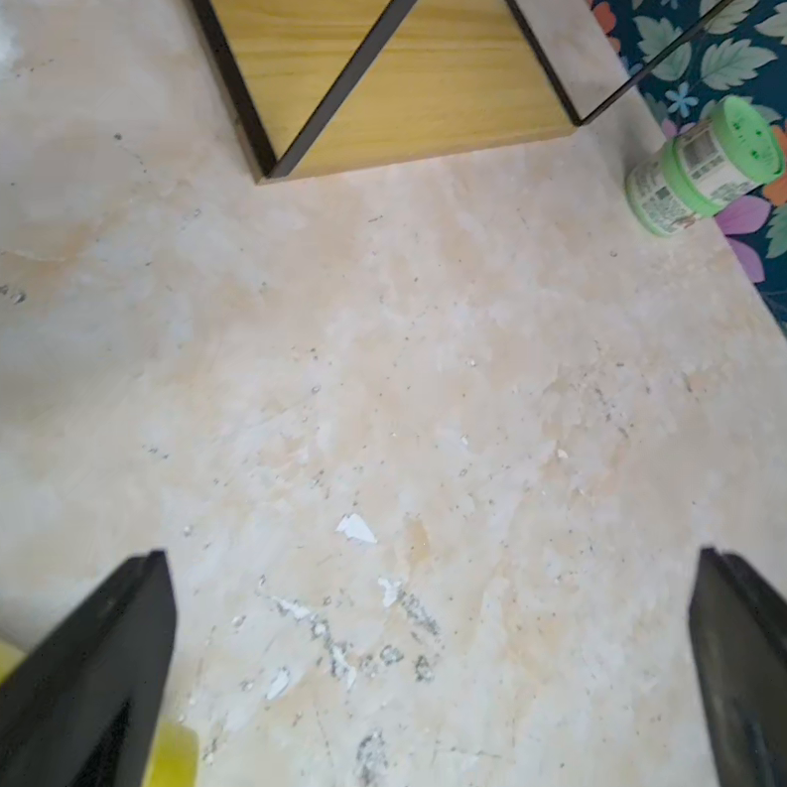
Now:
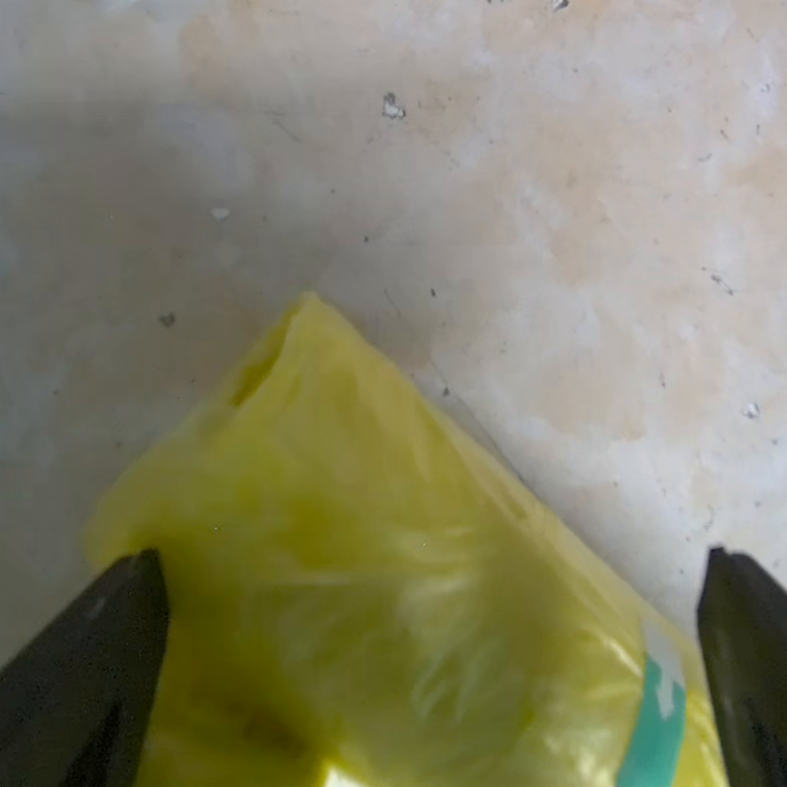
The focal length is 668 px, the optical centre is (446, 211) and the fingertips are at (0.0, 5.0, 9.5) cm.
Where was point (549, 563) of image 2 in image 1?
out of view
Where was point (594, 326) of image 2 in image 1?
[55, 507]
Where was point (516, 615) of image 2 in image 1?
out of view
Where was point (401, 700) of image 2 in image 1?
out of view
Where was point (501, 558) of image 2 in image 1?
out of view
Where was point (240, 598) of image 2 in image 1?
out of view
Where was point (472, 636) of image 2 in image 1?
out of view
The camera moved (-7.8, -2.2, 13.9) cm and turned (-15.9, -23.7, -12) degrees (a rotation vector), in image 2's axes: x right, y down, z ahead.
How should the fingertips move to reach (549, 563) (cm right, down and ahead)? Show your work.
Same point in image 1: out of view, so can't triangulate
Estimated depth ≈ 11.7 cm
Right of the camera ≈ 1.8 cm
Down from the camera ≈ 5.8 cm
From the fingertips = (right, down, depth) - fingertips = (1.8, 5.8, 11.7) - (0.0, 5.0, 9.5) = (1.8, 0.8, 2.2) cm
Between the fingers? no
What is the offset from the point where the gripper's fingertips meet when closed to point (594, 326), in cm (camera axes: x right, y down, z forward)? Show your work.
Same point in image 1: (55, 507)
Lens distortion: small
With the camera's turn undone = (55, 507) rotated by (15.9, 23.7, 12) degrees = (356, 236)
Disparity in x = 356 - 594 = -238 px
Pixels from centre = 356 - 446 = -90 px
Depth = (focal length × move right - pixels from centre × move ahead) / disparity = (668 × (-7.8) - (-90) × 13.9) / (-238) = (-5210.4 - (-1251)) / (-238) = -3959.4 / (-238) = 16.6 cm
Right of the camera ≈ 3.7 cm
Down from the camera ≈ 2.7 cm
From the fingertips = (right, down, depth) - fingertips = (3.7, 2.7, 16.6) - (0.0, 5.0, 9.5) = (3.7, -2.3, 7.1) cm
Between the fingers? no
